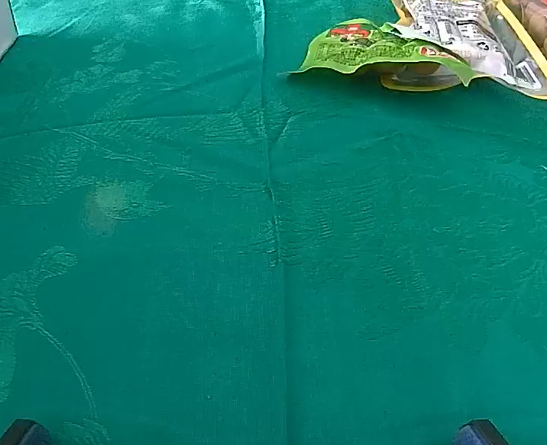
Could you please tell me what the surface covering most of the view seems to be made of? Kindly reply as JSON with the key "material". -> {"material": "fabric"}
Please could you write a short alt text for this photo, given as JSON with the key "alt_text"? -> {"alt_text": "A creased green cloth with a few packaged items near the top right corner."}
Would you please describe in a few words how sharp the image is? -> Slightly soft, with limited fine detail.
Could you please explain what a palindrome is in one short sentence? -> A palindrome is a word or phrase that reads the same forwards and backwards.
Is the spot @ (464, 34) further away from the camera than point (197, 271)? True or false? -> True
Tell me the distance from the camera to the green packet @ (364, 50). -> Approximately 21.1 centimetres
